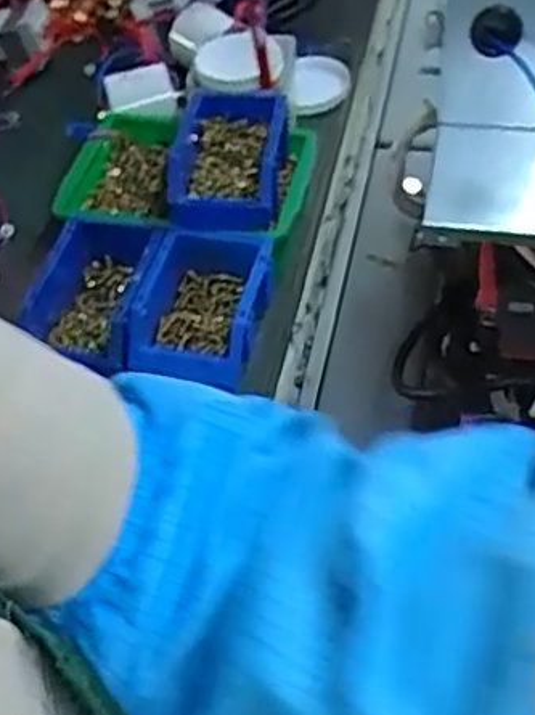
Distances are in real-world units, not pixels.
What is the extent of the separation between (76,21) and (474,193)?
32.70 inches

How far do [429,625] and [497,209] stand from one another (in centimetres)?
43.9

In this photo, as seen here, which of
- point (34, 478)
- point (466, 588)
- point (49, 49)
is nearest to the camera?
point (466, 588)

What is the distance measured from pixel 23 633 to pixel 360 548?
97 mm

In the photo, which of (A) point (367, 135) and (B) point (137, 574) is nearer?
(B) point (137, 574)

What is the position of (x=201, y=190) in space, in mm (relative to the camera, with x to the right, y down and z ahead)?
(-66, -165, 943)

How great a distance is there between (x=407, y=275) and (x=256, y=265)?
165mm

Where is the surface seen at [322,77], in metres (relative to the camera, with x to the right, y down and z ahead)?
(0.070, -0.356, 1.225)

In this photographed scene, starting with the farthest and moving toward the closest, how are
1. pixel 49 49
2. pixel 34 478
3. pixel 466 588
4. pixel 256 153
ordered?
pixel 49 49 > pixel 256 153 > pixel 34 478 > pixel 466 588

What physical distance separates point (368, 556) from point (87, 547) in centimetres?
8.6

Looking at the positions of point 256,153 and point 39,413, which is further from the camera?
point 256,153

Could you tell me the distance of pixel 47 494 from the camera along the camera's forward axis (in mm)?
265

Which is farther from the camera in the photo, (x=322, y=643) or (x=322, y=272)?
(x=322, y=272)

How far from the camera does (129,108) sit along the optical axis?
1100 mm

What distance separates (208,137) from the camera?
1001 mm

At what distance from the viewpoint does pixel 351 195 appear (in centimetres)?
111.8

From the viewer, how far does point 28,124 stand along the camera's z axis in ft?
3.846

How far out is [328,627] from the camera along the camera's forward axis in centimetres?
23.6

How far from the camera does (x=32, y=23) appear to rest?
1237 mm

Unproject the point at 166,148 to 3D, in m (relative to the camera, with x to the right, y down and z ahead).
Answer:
(-0.112, -0.228, 1.046)

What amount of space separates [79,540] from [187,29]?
103.8 cm

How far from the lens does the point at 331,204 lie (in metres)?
1.087

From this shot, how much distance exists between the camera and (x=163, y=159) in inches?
41.33
